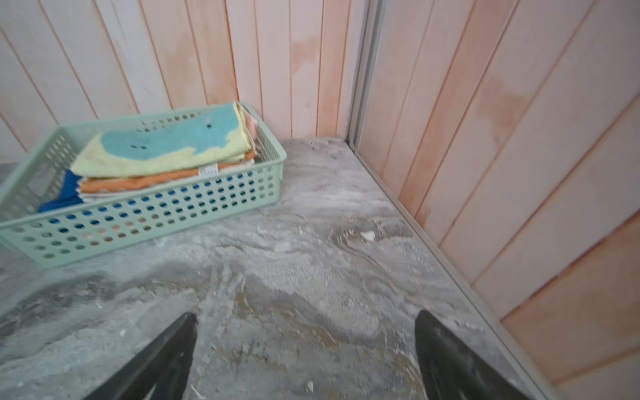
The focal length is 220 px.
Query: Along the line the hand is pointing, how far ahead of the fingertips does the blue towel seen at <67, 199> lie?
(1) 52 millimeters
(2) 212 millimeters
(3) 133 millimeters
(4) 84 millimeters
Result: (2) 212 millimeters
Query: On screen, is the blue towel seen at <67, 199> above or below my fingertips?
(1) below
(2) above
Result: (2) above
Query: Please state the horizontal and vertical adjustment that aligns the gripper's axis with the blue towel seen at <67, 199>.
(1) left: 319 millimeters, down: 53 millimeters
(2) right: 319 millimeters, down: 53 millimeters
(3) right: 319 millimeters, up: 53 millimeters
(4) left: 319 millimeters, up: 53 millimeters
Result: (1) left: 319 millimeters, down: 53 millimeters
